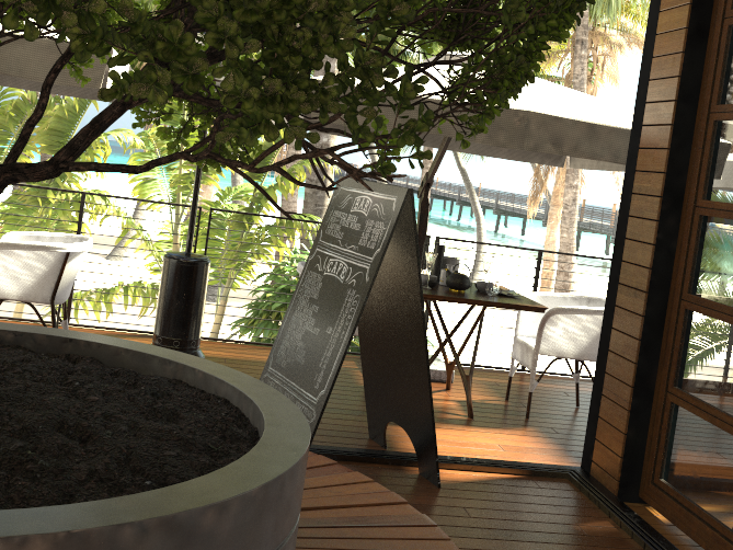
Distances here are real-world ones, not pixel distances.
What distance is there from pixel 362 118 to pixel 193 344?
2.17m

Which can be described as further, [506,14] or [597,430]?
[597,430]

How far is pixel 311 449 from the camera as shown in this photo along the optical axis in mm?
4921

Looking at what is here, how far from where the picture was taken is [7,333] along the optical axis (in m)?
2.87

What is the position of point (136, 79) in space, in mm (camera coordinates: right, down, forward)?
(-288, -245, 1205)

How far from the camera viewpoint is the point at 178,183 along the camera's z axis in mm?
12890

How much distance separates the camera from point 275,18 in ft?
3.68

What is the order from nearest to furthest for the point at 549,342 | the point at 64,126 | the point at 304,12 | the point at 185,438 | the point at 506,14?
the point at 304,12 → the point at 506,14 → the point at 185,438 → the point at 549,342 → the point at 64,126

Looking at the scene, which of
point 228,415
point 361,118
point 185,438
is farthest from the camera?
point 361,118

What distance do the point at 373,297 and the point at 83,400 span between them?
2.76 meters

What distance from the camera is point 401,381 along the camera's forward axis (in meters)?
4.84

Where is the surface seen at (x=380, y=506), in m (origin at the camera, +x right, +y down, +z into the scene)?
(0.04, 0.65, 2.79)

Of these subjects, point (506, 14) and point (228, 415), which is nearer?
point (506, 14)

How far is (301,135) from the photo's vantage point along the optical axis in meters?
1.32

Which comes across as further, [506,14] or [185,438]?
[185,438]

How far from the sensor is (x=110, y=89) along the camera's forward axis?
1.15 m

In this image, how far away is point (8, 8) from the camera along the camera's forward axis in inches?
117

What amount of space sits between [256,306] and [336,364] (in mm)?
8116

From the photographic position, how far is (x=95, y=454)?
2.00 metres

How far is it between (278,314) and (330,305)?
7.74 metres

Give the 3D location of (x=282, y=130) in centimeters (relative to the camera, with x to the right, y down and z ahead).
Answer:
(-102, -175, 1169)

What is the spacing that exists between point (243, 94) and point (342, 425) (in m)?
4.43

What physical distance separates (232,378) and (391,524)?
58cm
